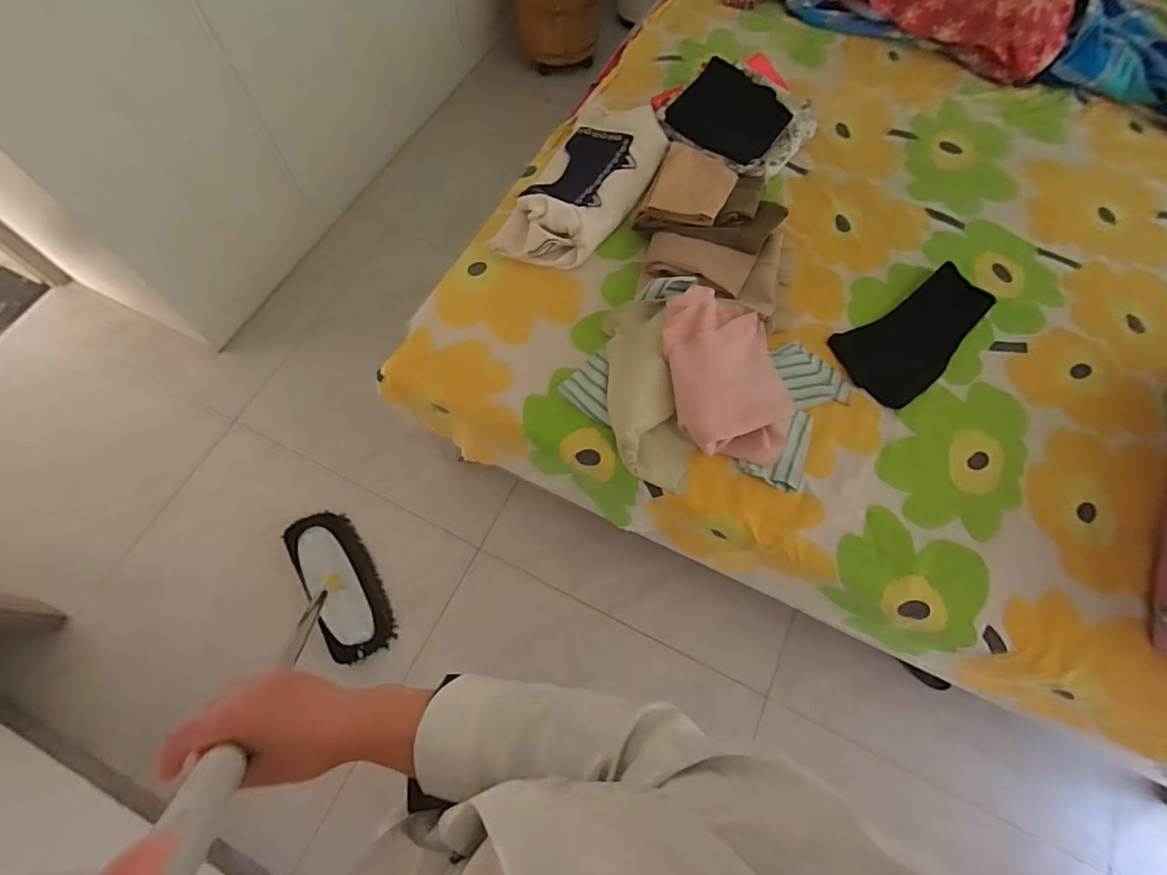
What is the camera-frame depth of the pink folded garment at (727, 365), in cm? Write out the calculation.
Edge pixels: (693, 286), (760, 466)
True span parallel to the image plane ~ 35.9 cm
Span in the image = sqrt((760 - 693)**2 + (466 - 286)**2) = 192 px
Focal length ~ 560 px
Depth = focal length * true span / span in the image = 560 * 35.9 / 192 = 104.7 cm
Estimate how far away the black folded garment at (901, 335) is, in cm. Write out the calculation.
Edge pixels: (853, 384), (990, 293)
True span parallel to the image plane ~ 33.7 cm
Span in the image = sqrt((990 - 853)**2 + (384 - 293)**2) = 164 px
Depth = focal length * true span / span in the image = 560 * 33.7 / 164 = 115.1 cm
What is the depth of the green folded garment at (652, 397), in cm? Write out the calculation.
Edge pixels: (624, 305), (666, 493)
True span parallel to the image plane ~ 35.6 cm
Span in the image = sqrt((666 - 624)**2 + (493 - 305)**2) = 193 px
Depth = focal length * true span / span in the image = 560 * 35.6 / 193 = 103.3 cm
